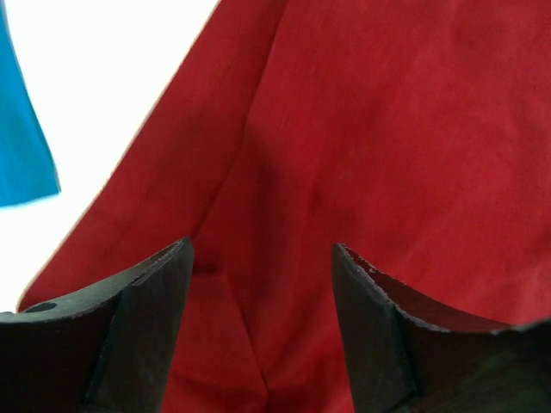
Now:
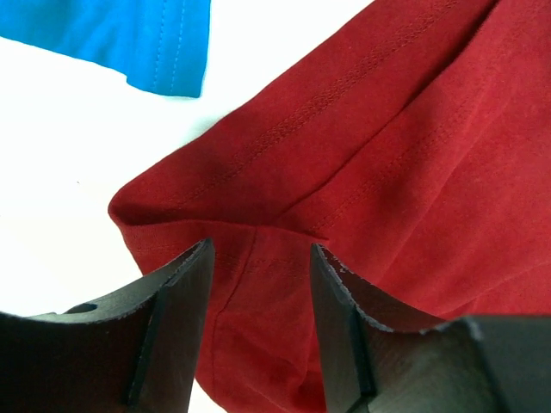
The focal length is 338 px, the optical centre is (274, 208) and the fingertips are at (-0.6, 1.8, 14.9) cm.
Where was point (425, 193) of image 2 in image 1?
[289, 210]
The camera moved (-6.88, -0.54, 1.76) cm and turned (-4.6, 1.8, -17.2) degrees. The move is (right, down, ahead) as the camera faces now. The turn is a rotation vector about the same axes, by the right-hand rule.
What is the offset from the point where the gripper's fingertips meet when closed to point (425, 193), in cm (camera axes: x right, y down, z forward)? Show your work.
In image 1: (289, 210)
Lens distortion: small
Without the rotation = (289, 210) rotated by (4.6, -1.8, 17.2) degrees = (281, 186)
Disparity in x = 281 - 425 = -144 px
Pixels from centre = 281 - 274 = 7 px
Depth = (focal length · move right - pixels from centre · move ahead) / disparity = (338 · (-6.88) - 7 · 1.76) / (-144) = (-2325.44 - 12.32) / (-144) = -2337.76 / (-144) = 16.2 cm
Right of the camera = (x - centre x) · depth / focal length = (425 - 274) · 16.2 / 338 = 7.2 cm
Down from the camera = (y - centre y) · depth / focal length = (193 - 208) · 16.2 / 338 = -0.7 cm
Offset = (right, down, depth) - fingertips = (7.2, -0.7, 16.2) - (-0.6, 1.8, 14.9) = (7.8, -2.5, 1.3) cm
Is that point where the fingertips would close? no
